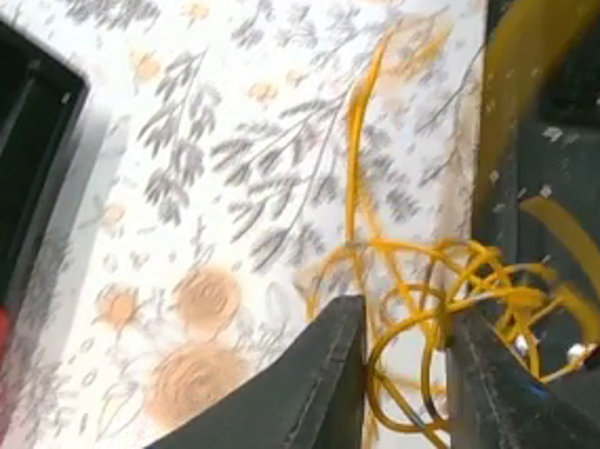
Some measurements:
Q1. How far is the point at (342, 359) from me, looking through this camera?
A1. approximately 11.0 cm

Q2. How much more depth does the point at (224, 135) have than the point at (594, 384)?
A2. approximately 7.2 cm

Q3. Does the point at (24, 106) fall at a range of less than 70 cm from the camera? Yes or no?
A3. yes

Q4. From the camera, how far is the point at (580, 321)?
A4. approximately 36.5 cm

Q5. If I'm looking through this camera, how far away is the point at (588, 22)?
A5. approximately 44.3 cm

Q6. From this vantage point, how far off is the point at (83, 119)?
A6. approximately 43.0 cm

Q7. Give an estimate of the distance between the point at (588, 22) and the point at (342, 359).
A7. approximately 38.9 cm

